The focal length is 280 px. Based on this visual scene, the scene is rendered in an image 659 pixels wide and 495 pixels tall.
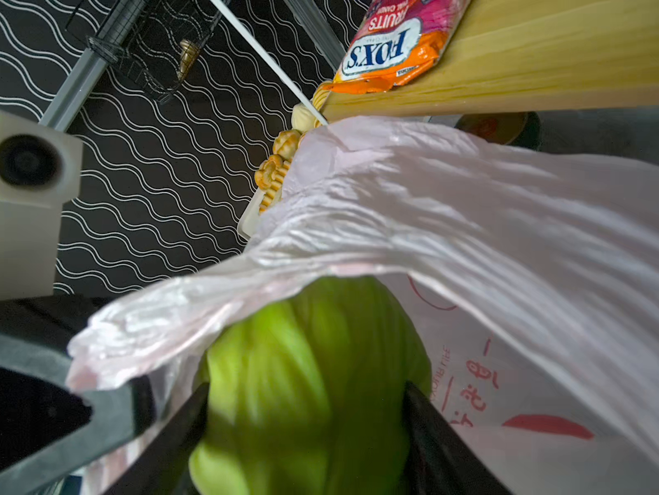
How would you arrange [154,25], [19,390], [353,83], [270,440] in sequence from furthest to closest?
[154,25], [353,83], [19,390], [270,440]

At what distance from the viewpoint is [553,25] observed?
7.06 inches

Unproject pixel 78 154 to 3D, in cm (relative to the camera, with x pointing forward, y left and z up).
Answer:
(11.7, 11.6, 4.1)

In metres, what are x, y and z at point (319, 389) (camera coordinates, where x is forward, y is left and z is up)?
(0.071, 0.003, -0.034)

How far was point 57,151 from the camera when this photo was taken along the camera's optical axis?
0.109 m

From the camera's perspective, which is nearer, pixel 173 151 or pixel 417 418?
pixel 417 418

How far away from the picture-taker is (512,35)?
0.195 meters

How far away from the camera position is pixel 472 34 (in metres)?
0.219

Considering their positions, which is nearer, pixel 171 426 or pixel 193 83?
pixel 171 426

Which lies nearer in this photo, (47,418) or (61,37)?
(47,418)

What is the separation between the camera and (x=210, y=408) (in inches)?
2.86

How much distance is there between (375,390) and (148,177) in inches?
23.96

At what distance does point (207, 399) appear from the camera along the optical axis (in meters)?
0.074

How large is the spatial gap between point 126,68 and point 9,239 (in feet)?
1.675

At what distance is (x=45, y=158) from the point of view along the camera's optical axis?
0.107 m

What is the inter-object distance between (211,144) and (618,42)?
23.88 inches

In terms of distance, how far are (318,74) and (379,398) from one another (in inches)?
30.85

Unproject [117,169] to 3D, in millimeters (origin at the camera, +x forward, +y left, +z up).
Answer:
(488, 404, 139)

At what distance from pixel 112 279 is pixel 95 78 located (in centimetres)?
34.7

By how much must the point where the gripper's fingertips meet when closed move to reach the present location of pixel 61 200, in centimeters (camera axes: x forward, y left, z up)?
(1.8, 11.1, 6.8)

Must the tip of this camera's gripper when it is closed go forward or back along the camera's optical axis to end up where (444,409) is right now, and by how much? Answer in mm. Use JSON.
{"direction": "forward", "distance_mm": 57}

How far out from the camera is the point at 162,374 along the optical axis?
0.255 feet

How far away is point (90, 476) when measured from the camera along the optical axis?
0.264 ft

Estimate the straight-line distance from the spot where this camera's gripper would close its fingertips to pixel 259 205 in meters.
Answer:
0.533

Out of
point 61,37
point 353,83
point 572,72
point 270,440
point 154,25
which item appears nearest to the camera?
point 270,440

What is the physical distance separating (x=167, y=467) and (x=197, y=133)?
62.2 cm

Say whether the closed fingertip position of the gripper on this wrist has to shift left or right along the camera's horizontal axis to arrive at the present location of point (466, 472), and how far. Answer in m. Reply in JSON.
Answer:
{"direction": "right", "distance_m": 0.038}
